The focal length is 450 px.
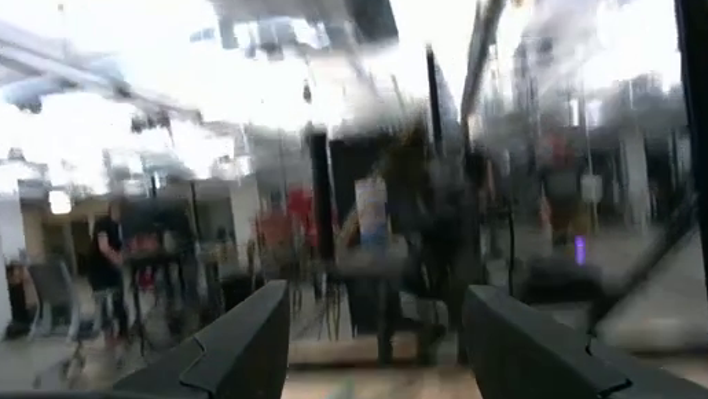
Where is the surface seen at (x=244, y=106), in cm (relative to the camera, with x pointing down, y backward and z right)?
(-88.6, -428.0, -106.2)

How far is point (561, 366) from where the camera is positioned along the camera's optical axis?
66 millimetres

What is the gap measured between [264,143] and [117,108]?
1562 millimetres

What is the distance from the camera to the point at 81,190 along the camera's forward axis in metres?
4.30

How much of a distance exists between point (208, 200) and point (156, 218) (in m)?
0.51

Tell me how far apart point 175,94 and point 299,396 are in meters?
4.11

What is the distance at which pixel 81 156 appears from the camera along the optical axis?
14.271 feet

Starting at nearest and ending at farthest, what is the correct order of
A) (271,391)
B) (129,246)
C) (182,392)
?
(182,392) < (271,391) < (129,246)

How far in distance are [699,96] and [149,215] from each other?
13.922ft

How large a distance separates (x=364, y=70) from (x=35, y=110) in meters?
3.27

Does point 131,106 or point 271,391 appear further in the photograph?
point 131,106

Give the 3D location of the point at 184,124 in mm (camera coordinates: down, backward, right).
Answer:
(-742, -4393, -1686)

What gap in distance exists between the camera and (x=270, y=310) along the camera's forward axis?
85mm

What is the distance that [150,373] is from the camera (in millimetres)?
60

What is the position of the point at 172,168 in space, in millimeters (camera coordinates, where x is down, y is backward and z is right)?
(-301, -4298, -1780)

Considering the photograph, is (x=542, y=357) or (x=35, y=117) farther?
(x=35, y=117)

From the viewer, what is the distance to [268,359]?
0.08 meters

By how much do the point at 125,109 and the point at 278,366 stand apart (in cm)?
501.2

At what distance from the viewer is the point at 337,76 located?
4.15 metres

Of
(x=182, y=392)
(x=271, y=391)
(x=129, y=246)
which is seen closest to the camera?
(x=182, y=392)

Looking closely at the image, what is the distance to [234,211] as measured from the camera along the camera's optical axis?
427.4cm

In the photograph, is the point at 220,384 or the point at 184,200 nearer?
the point at 220,384

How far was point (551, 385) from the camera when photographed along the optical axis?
68 mm
